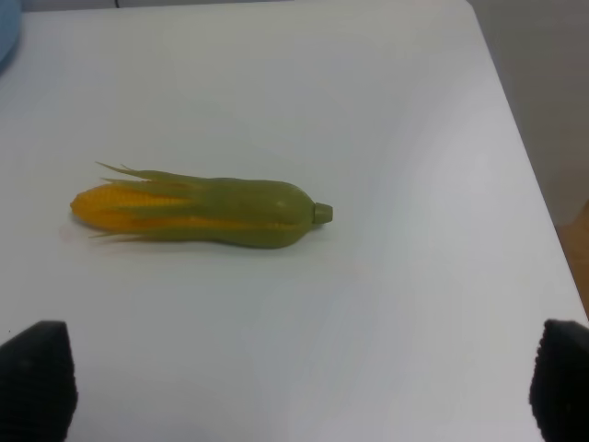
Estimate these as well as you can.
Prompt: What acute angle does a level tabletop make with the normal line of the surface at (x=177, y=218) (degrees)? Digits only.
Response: 27

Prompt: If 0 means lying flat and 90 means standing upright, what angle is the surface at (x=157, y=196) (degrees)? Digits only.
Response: 12

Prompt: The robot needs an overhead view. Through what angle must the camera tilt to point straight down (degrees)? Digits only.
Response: 36

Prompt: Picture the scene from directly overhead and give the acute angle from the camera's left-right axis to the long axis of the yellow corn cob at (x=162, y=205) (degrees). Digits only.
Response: 6

